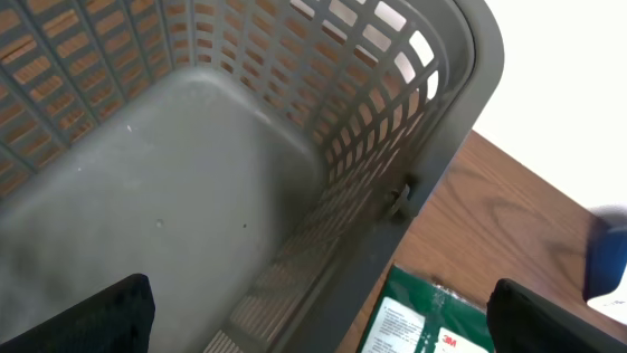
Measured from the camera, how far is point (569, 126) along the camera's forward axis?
475mm

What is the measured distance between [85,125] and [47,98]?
2.60 inches

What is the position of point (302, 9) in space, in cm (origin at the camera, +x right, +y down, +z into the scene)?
(-1.0, -15.1, 32.5)

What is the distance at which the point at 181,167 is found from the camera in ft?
1.39

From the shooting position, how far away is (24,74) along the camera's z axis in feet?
0.92

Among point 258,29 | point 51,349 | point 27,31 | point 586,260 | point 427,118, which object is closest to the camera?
point 51,349

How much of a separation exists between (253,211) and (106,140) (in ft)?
0.60

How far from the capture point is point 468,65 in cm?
21.9

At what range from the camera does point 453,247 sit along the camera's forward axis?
18.94 inches

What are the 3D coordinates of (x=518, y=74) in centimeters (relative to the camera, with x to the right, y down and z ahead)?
(26.6, -13.3, 46.0)

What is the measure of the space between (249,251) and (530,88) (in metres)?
0.41

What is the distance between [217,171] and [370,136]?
18.8 cm

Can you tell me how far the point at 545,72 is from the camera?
1.437 ft

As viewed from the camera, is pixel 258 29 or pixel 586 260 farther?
pixel 586 260

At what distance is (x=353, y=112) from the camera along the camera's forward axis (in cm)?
36.7

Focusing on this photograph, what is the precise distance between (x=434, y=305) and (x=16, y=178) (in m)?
0.45

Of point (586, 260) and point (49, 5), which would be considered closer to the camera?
point (49, 5)

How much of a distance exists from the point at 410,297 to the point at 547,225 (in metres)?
0.27

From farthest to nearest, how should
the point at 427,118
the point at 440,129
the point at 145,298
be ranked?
1. the point at 427,118
2. the point at 440,129
3. the point at 145,298

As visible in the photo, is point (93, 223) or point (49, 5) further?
point (93, 223)

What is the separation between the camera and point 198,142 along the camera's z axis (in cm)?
43.8

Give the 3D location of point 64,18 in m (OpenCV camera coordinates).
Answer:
(-0.191, -0.121, 0.278)

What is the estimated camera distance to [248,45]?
398 mm
